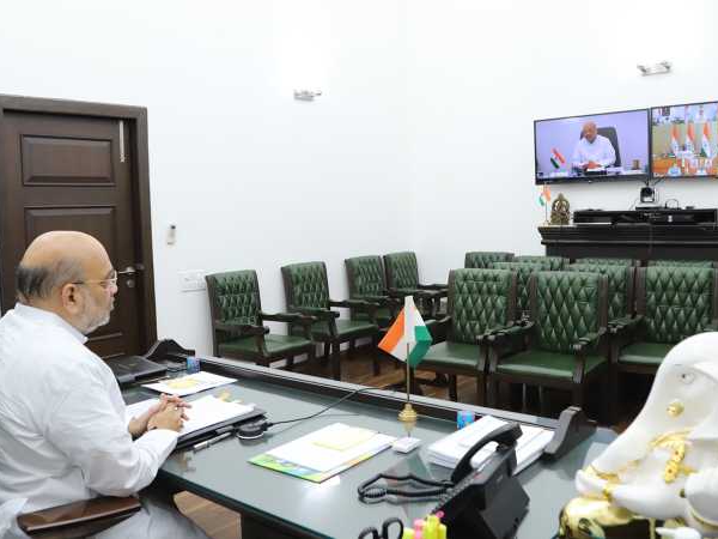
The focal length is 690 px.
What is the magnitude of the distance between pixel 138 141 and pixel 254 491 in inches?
147

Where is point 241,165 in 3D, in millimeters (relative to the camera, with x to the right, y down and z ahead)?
(-962, -844, 5590)

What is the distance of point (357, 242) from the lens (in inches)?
265

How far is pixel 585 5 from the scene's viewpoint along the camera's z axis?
6274 millimetres

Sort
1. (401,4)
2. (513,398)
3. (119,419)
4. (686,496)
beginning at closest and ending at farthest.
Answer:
(686,496), (119,419), (513,398), (401,4)

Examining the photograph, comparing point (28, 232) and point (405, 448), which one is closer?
point (405, 448)

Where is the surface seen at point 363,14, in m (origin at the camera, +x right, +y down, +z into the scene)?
(0.04, -2.50, 6.78)

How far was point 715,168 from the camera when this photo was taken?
569 cm

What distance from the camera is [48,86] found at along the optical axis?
4.30 m

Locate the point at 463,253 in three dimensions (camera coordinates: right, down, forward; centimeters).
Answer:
(107, -17, 712)

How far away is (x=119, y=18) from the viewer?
4.67m

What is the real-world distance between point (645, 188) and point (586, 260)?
919 mm

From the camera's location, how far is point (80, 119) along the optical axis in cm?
452

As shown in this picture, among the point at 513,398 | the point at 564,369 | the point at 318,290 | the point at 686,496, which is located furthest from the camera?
the point at 318,290

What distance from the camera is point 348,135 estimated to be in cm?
663

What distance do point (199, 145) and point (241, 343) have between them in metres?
1.55

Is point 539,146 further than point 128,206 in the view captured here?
Yes

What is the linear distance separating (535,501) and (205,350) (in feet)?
13.5

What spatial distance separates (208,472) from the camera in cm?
172

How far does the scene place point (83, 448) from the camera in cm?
158

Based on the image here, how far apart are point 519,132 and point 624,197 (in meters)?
1.16

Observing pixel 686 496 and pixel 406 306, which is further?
pixel 406 306

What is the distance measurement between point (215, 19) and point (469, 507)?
487 centimetres
